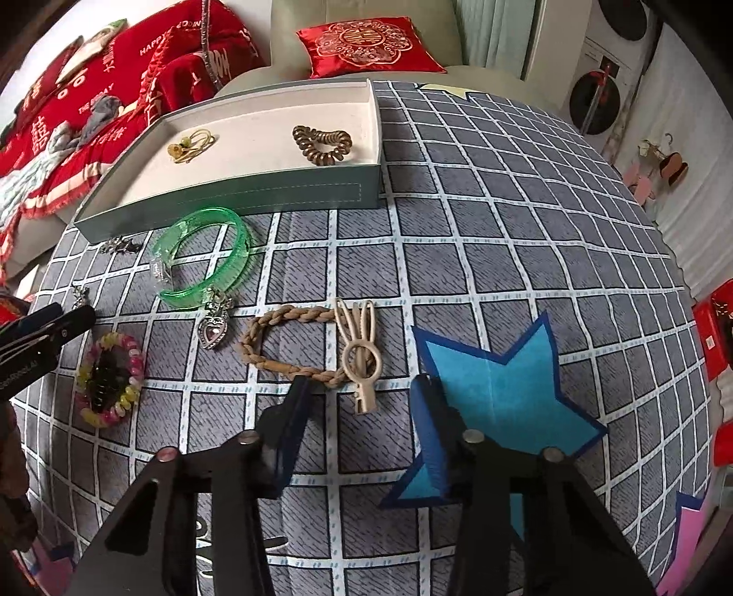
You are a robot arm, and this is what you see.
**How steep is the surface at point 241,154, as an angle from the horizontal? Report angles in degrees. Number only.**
0

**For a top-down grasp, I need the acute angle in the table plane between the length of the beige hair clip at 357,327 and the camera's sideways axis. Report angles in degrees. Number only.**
83

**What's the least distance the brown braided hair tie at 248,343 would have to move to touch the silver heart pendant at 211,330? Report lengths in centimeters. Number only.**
1.1

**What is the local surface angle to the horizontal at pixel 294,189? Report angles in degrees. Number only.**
90

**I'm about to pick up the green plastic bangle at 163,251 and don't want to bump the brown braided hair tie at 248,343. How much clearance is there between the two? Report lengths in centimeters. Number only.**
2.8

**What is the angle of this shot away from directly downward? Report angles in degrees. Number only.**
30

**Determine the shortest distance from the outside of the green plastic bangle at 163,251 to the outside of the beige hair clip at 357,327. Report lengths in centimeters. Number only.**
6.0

